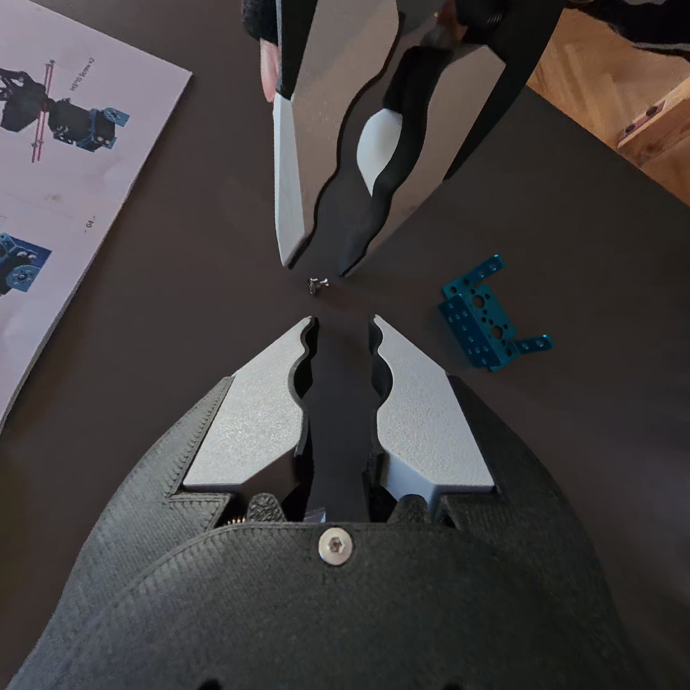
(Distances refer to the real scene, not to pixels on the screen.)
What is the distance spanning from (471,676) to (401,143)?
0.154m

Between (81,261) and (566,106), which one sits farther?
(566,106)

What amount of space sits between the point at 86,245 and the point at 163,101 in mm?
91

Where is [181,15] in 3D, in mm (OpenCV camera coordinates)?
(-95, -191, 168)

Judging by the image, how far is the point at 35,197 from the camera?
0.140m

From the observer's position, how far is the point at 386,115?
0.137 m

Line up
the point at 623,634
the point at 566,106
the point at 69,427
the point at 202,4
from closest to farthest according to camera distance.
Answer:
1. the point at 623,634
2. the point at 69,427
3. the point at 202,4
4. the point at 566,106

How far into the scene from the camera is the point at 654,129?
1528 millimetres

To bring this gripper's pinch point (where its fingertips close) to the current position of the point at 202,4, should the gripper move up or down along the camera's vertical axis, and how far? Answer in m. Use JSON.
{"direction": "up", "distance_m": 0.188}

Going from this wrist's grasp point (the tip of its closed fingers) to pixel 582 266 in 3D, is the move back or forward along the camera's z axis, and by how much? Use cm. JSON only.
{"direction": "forward", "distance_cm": 4.1}

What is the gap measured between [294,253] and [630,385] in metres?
0.224

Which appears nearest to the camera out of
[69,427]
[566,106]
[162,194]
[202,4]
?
[69,427]

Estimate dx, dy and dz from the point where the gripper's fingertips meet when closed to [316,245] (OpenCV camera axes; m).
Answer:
(-0.015, -0.041, 0.010)

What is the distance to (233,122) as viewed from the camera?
0.165m

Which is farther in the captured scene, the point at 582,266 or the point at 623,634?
the point at 582,266

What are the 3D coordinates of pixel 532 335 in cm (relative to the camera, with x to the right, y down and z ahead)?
(11.6, -0.6, 17.9)

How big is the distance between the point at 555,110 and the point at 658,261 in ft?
0.430

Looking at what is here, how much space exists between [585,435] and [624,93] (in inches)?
107.66

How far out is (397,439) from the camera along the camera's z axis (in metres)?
0.073

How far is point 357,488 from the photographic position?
14.7cm

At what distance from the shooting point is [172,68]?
0.533 ft

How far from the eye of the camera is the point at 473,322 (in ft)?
0.488

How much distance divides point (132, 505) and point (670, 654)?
0.287 meters

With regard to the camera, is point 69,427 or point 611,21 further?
point 611,21

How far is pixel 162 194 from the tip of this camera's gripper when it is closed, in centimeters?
11.5

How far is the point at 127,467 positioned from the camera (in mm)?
131

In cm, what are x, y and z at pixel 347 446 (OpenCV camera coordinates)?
(0.1, 5.2, 14.9)
